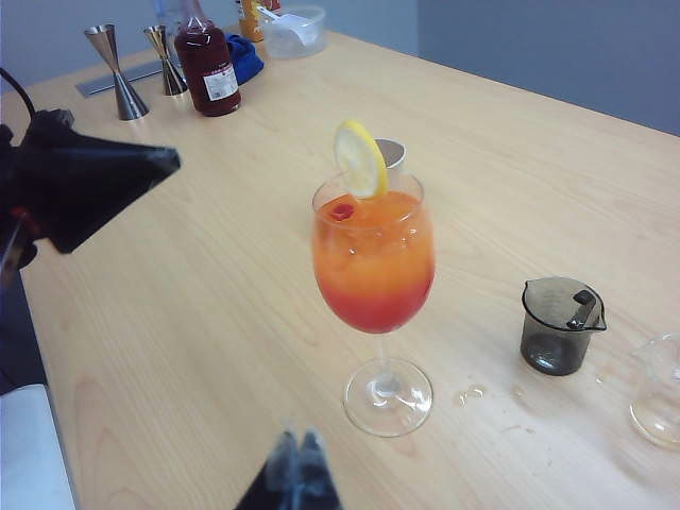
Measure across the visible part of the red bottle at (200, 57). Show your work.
Actual size ≈ 8.3 cm
Endpoints: (182, 64), (227, 49)
Apparent size = sqrt((227 - 182)^2 + (64 - 49)^2) = 47 px
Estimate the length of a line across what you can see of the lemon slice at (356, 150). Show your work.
Actual size ≈ 4.9 cm
Endpoints: (345, 120), (373, 197)
Apparent size = sqrt((373 - 345)^2 + (197 - 120)^2) = 82 px
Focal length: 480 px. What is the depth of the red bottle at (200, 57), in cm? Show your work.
Depth = focal length * actual size / apparent size = 480 * 8.3 / 47 = 84.8 cm
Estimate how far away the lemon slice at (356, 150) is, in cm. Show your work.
Depth = focal length * actual size / apparent size = 480 * 4.9 / 82 = 28.7 cm
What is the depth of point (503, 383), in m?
0.402
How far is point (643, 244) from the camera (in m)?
0.506
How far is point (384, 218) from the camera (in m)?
0.282
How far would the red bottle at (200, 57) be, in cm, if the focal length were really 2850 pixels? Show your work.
Depth = focal length * actual size / apparent size = 2850 * 8.3 / 47 = 503.3 cm
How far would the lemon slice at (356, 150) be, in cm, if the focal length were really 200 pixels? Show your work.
Depth = focal length * actual size / apparent size = 200 * 4.9 / 82 = 12.0 cm
